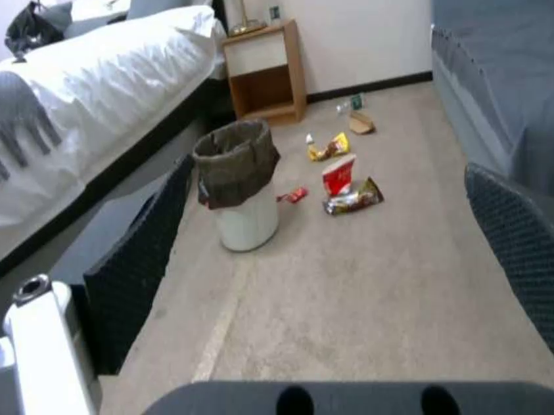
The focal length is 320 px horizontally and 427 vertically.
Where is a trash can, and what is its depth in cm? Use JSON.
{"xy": [236, 157], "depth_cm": 91.1}
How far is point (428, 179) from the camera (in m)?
1.13
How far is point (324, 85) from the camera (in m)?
2.17
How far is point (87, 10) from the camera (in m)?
2.14
